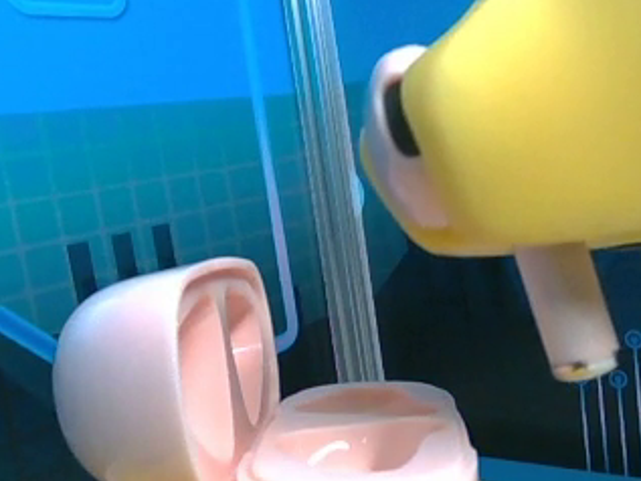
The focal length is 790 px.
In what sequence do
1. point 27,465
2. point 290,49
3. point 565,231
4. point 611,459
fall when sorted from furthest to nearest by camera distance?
point 290,49 > point 611,459 > point 27,465 > point 565,231

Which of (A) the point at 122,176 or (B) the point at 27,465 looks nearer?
(B) the point at 27,465

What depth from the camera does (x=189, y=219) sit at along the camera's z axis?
0.738m

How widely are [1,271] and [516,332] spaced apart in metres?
0.478

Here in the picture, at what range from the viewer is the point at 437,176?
6.2 centimetres

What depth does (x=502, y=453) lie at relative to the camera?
0.820 m

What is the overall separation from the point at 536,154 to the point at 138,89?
67.6cm

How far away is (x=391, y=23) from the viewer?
0.800 metres

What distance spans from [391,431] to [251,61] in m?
0.764

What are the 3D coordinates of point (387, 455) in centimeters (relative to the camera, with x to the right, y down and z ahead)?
(0.6, 1.9, 6.9)

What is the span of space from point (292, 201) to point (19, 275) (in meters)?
0.318

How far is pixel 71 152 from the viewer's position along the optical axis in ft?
2.118

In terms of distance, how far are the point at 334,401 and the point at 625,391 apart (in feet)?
2.327

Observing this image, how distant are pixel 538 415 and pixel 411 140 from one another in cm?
77.6

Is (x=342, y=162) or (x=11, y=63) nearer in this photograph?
(x=11, y=63)

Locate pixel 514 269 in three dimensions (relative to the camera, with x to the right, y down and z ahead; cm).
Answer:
(19.2, 2.9, 76.9)

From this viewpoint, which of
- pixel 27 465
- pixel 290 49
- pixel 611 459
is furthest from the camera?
pixel 290 49

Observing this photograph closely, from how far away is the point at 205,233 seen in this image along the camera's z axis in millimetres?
750

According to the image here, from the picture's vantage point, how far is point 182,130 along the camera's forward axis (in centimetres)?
73.5

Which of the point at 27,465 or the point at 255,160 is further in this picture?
the point at 255,160

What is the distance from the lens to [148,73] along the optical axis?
2.321 ft

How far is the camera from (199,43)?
0.755m

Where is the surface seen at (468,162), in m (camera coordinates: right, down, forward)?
(0.011, -0.006, 0.060)
